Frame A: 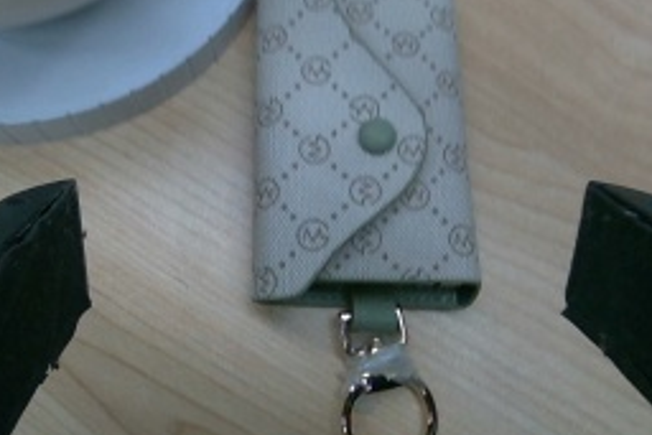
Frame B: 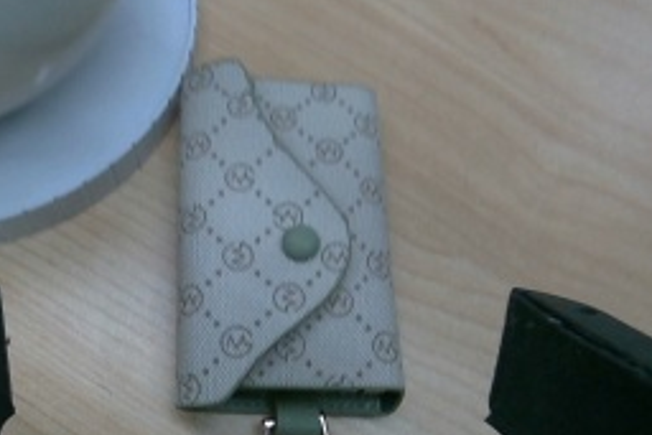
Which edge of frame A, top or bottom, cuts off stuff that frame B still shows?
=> top
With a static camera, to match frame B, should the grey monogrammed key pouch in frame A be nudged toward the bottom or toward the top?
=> toward the bottom
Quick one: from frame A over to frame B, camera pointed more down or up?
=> up
